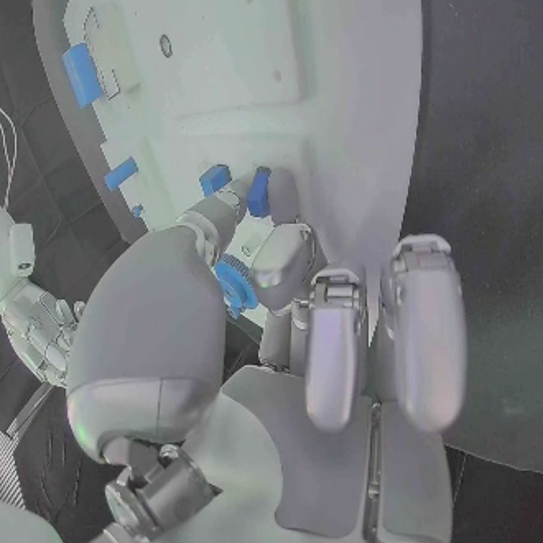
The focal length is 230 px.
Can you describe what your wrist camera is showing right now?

My grey robotic hand fills the middle of the view, with its fingers reaching toward a pale board or tray that has several blue pieces on it. Another robotic hand is partly visible at the left edge. The floor around the board is dark.

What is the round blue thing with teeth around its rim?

A blue gear.

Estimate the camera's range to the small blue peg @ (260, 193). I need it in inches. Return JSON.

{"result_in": 4.6}

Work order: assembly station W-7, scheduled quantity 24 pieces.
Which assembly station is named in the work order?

The work order names assembly station W-7.

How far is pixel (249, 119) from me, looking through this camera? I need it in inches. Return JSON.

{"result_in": 4.5}

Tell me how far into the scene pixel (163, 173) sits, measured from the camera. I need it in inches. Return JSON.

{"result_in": 7.9}

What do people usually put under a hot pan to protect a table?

A trivet or heatproof mat.

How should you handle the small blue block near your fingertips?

Pinch it gently by its sides.

